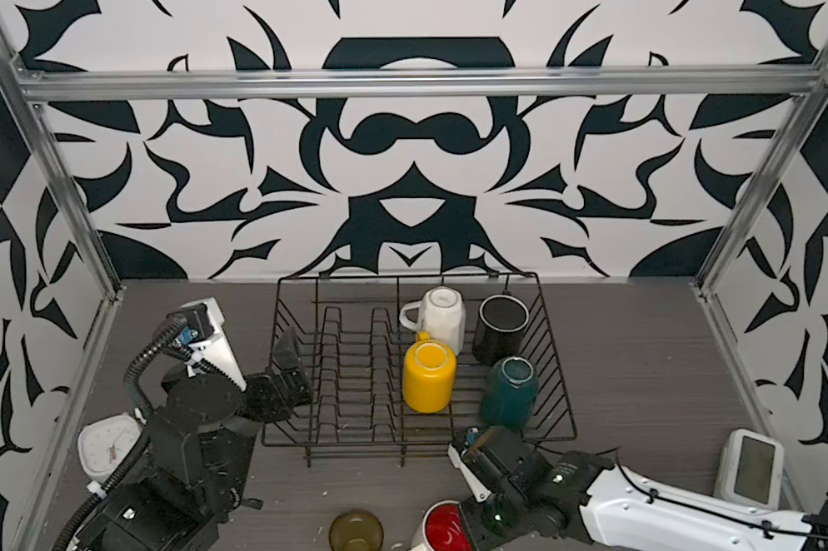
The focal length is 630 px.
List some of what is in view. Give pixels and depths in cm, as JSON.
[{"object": "yellow mug", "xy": [430, 364], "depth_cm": 95.8}, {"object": "black mug", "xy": [503, 320], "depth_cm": 101.8}, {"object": "white faceted mug", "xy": [441, 310], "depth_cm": 101.2}, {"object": "cream mug dark green outside", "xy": [512, 380], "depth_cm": 92.1}, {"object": "white digital thermometer display", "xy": [744, 463], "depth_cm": 93.3}, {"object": "olive green glass cup", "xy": [356, 538], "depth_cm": 89.5}]
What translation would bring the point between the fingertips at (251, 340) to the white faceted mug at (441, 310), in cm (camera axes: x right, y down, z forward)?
23.9, -5.1, 31.9
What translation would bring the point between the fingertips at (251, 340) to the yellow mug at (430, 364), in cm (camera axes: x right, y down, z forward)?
21.6, 3.4, 26.4
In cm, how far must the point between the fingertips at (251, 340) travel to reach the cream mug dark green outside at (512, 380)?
40.8
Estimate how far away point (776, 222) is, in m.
1.083
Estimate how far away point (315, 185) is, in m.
1.120
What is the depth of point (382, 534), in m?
0.839
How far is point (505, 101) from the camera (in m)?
0.997
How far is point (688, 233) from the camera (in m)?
1.198
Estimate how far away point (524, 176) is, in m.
1.111
